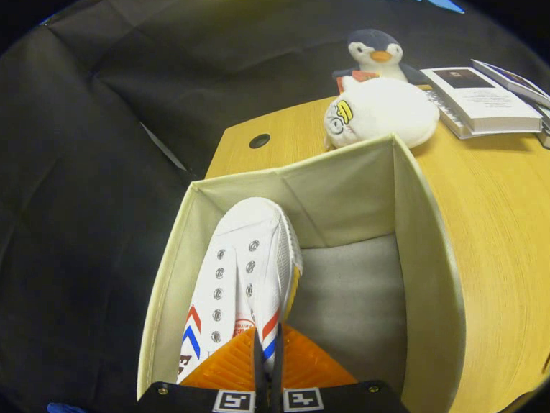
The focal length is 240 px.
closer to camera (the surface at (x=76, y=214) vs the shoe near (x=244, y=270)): The shoe near (x=244, y=270)
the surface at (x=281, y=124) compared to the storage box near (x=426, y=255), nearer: The storage box near (x=426, y=255)
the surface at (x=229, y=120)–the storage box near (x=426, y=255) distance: 767 mm
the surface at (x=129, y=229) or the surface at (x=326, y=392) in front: The surface at (x=326, y=392)
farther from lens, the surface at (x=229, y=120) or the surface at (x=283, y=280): The surface at (x=229, y=120)
